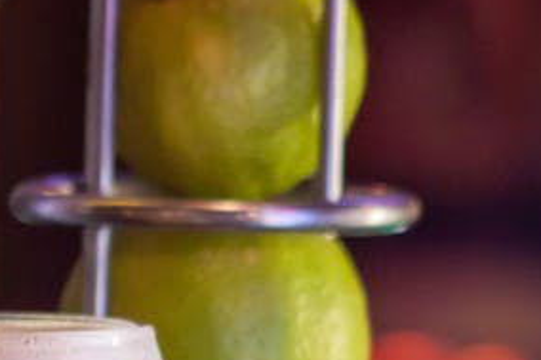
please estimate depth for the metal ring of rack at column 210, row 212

about 940 mm

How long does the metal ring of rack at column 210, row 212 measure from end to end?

about 71 mm

